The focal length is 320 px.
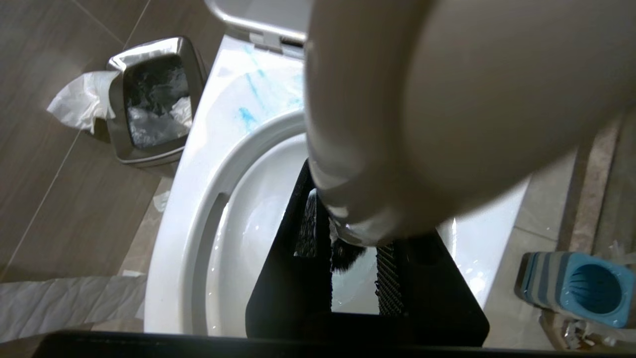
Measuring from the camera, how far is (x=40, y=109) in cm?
50.4

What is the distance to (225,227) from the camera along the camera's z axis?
0.43m

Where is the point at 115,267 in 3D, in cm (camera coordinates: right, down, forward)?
(-51.0, 22.4, 79.2)

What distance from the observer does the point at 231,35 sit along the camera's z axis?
1.336ft

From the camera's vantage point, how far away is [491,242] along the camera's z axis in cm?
33.7

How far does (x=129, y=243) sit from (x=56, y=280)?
1.002ft

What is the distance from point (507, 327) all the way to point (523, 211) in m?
0.26

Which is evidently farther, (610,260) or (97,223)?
(97,223)

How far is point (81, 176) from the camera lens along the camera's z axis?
0.61 m

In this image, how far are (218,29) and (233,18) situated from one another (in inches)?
21.17

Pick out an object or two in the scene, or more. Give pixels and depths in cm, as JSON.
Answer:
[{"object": "brush holder", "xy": [576, 286], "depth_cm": 54.1}]

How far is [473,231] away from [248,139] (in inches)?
10.74

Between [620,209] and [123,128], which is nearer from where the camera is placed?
[123,128]

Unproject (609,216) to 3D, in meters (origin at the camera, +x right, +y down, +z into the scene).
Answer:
(0.577, 0.079, 0.636)

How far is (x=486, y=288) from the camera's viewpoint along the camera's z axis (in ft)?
1.08

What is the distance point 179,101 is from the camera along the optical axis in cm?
64.3

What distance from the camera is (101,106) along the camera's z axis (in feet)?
1.77

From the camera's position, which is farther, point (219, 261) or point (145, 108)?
point (145, 108)
